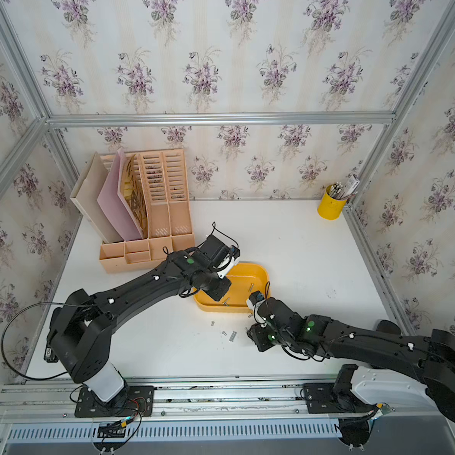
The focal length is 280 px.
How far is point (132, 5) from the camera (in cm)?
74.9
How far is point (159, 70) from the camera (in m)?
0.872
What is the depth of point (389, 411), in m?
0.714
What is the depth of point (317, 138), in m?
1.068
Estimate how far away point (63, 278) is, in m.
0.994
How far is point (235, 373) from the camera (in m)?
0.798
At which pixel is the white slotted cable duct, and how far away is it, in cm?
(13, 436), 70.1 cm
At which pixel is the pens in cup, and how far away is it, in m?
(344, 192), 1.093 m
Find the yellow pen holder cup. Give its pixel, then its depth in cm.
(330, 207), 111.5 cm
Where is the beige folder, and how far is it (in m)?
(86, 193), 0.848 m
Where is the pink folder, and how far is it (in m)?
(127, 229), 0.974 m
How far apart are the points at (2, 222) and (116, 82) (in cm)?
54.1
